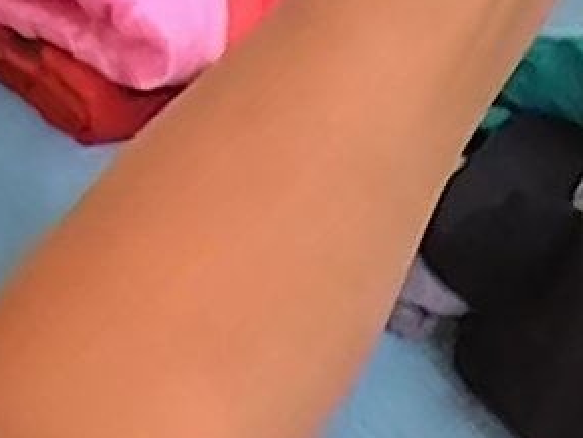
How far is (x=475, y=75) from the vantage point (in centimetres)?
29.6

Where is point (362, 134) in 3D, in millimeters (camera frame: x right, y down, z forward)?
(18, -21, 292)

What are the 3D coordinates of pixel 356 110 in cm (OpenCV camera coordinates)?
(1.6, -2.7, 28.8)

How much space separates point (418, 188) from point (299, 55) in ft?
0.16

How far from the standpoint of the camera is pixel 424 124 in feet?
0.97

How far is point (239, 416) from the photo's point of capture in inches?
12.41

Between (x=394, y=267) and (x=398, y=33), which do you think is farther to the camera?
(x=394, y=267)

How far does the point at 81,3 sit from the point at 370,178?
3.004ft

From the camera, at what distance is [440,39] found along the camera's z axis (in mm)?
287

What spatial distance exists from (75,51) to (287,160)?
0.93 meters

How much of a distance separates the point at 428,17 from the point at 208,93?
0.06 meters

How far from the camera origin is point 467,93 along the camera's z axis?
11.79 inches

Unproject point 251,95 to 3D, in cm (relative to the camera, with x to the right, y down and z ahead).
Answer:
(-1.0, -3.1, 29.4)

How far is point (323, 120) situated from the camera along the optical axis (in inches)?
11.40

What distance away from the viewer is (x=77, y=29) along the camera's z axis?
1159 millimetres

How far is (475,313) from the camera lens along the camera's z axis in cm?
86.2

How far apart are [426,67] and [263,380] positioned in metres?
0.09

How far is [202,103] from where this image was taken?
0.998ft

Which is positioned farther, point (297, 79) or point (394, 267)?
point (394, 267)
